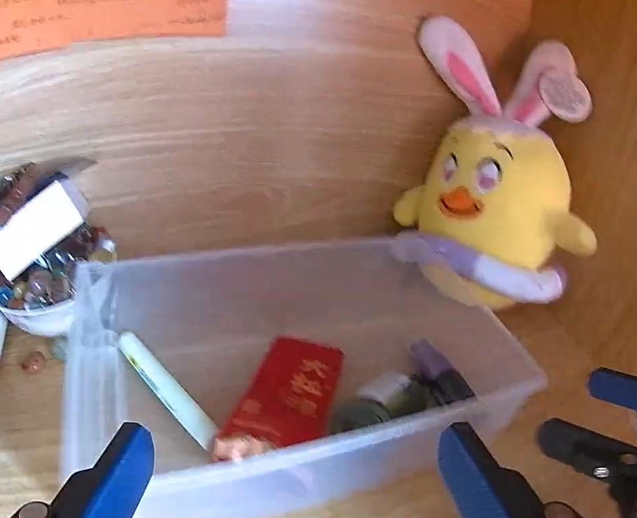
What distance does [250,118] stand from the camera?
0.34m

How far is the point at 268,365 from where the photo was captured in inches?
11.15

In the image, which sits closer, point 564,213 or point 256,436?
point 256,436

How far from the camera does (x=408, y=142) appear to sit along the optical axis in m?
0.42

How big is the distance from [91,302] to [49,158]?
0.14m

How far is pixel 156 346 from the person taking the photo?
11.27 inches

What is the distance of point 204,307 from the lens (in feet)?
0.96

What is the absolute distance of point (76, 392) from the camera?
16.0cm

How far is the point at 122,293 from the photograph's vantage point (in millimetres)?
259

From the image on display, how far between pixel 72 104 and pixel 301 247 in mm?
215

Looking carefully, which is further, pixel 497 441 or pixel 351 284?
pixel 351 284

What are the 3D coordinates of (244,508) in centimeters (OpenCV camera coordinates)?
(-3.6, 12.3, 17.7)

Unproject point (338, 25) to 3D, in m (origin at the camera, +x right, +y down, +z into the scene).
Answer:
(0.019, -0.205, 0.323)

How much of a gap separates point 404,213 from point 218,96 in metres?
0.22

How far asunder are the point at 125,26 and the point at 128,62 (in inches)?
1.22

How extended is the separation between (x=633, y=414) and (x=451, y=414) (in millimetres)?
263

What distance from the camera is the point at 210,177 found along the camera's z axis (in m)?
0.35

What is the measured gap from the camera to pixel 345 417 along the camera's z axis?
228 mm

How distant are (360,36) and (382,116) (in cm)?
8.4

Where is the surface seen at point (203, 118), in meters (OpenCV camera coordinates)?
(-0.094, -0.120, 0.325)

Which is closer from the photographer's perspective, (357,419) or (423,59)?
(357,419)

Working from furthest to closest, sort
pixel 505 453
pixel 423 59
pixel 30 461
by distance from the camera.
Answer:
pixel 423 59
pixel 505 453
pixel 30 461

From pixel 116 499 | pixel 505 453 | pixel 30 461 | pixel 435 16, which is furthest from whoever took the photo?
pixel 435 16
